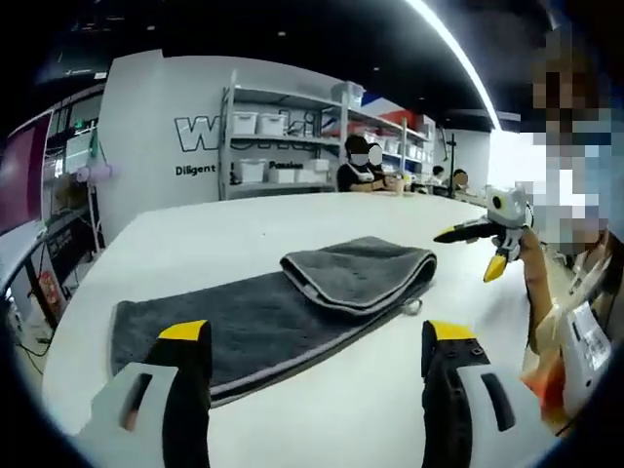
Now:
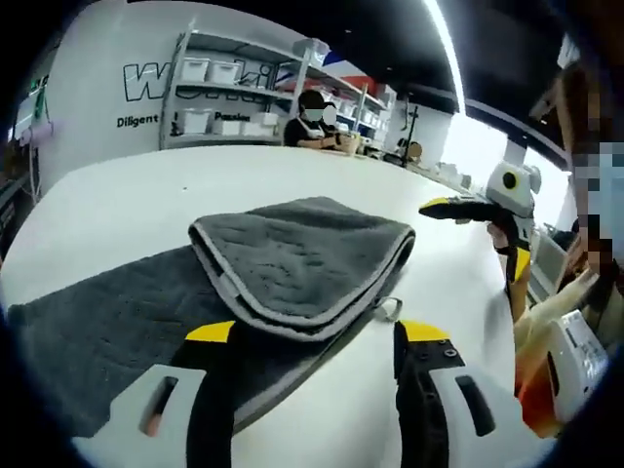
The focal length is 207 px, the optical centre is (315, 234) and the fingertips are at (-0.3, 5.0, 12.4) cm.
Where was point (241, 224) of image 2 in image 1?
[316, 257]
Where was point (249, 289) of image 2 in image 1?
[324, 290]
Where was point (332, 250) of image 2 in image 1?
[374, 270]
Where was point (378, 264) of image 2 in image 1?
[403, 277]
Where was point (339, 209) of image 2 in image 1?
[381, 244]
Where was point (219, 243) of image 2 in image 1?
[303, 268]
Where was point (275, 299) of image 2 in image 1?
[338, 295]
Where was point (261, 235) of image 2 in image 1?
[329, 263]
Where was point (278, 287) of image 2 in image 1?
[340, 290]
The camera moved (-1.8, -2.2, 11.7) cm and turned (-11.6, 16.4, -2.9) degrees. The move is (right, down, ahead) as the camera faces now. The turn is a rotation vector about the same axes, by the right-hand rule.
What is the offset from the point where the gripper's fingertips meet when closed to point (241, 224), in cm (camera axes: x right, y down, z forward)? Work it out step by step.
Match in image 1: (316, 257)
Lens distortion: too large to triangulate
Depth by eye ~ 19.6 cm
Right of the camera ~ -7.3 cm
Down from the camera ~ -0.9 cm
From the fingertips = (right, down, depth) - fingertips = (-7.3, -0.9, 19.6) - (-0.3, 5.0, 12.4) = (-7.0, -5.9, 7.2) cm
Between the fingers? no
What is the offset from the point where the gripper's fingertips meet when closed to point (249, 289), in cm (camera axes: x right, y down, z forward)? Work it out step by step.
Match in image 1: (324, 290)
Lens distortion: small
Without the rotation = (324, 290) rotated by (11.6, -16.4, 2.9) degrees = (262, 246)
Shift in y = 246 - 289 = -43 px
Pixels from centre = 246 - 234 = 12 px
Depth = (focal length * move down - pixels from centre * move ahead) / shift = (207 * (-2.2) - 12 * 11.7) / (-43) = (-455.4 - 140.4) / (-43) = -595.8 / (-43) = 13.9 cm
Right of the camera ~ -4.7 cm
Down from the camera ~ 3.9 cm
From the fingertips = (right, down, depth) - fingertips = (-4.7, 3.9, 13.9) - (-0.3, 5.0, 12.4) = (-4.4, -1.1, 1.5) cm
Between the fingers? maybe
